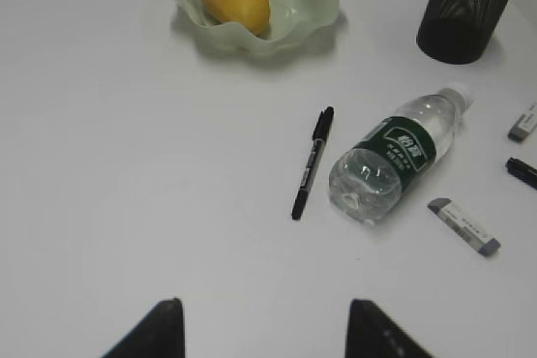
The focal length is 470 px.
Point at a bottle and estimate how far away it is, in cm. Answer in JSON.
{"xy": [371, 177], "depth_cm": 38.1}
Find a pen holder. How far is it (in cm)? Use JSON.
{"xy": [461, 19], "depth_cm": 50.3}
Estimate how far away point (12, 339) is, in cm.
34.6
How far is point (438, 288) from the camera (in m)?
0.376
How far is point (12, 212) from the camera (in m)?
0.410
